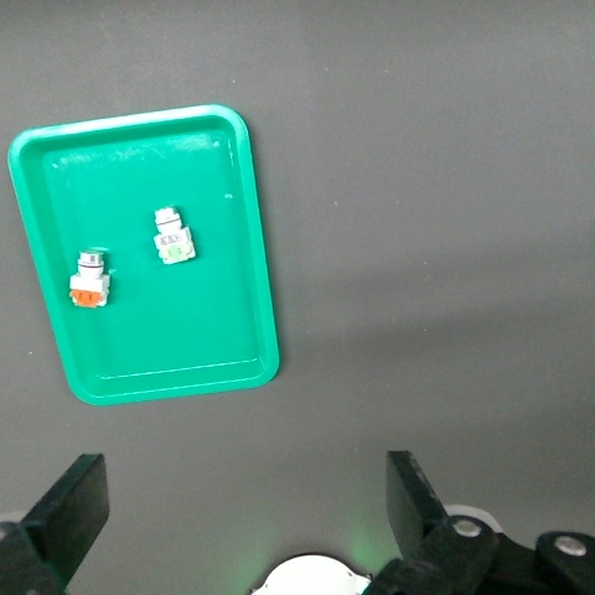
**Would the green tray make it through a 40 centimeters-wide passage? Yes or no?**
Yes.

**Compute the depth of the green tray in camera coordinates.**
Approximately 60.3 centimeters.

